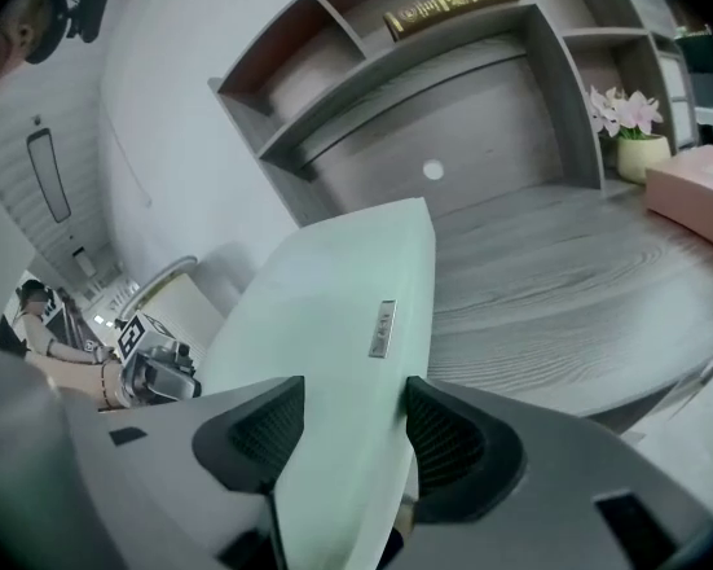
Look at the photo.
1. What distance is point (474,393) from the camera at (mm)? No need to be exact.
76 mm
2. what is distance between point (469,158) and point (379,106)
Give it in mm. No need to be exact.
224 mm
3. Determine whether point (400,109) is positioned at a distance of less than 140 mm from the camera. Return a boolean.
false
